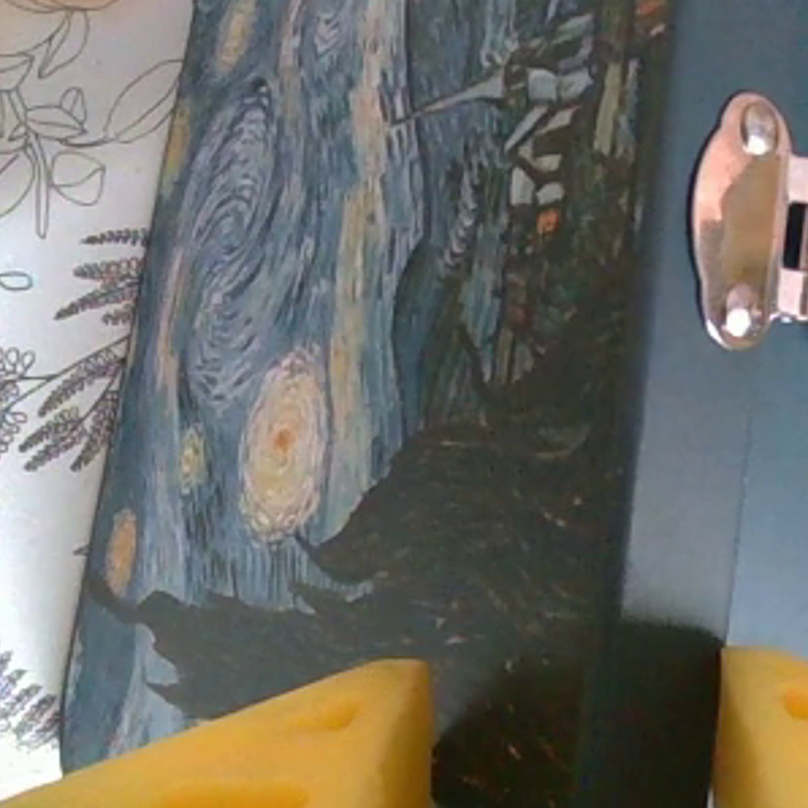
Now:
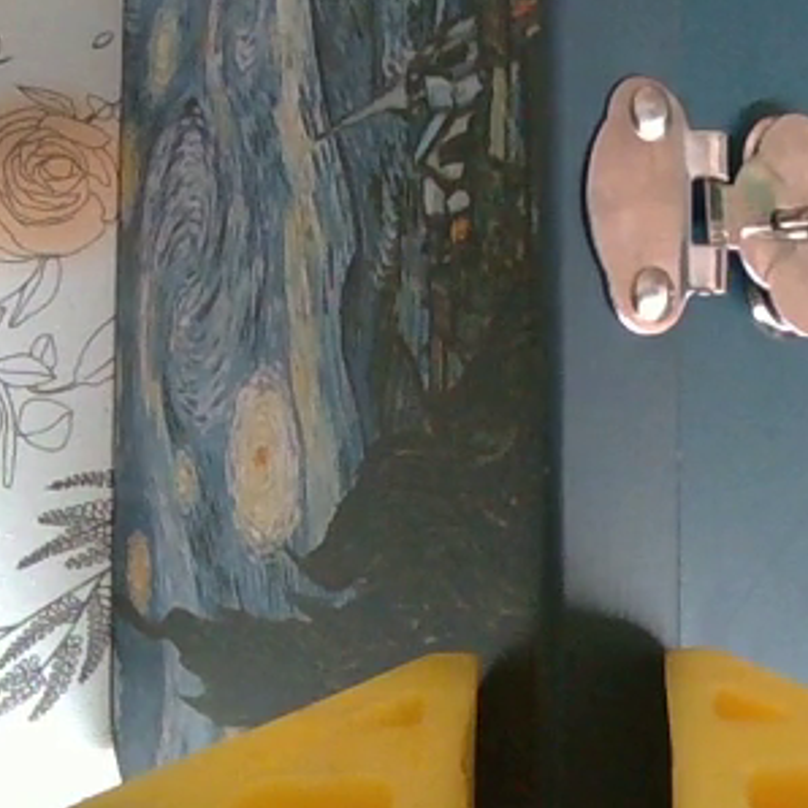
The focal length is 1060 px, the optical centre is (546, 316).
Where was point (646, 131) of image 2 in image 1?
moved
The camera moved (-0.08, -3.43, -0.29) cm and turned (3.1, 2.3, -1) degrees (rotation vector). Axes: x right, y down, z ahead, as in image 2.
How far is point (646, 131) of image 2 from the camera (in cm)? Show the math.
In image 1: it moved, so can't triangulate
Depth ≈ 8.9 cm
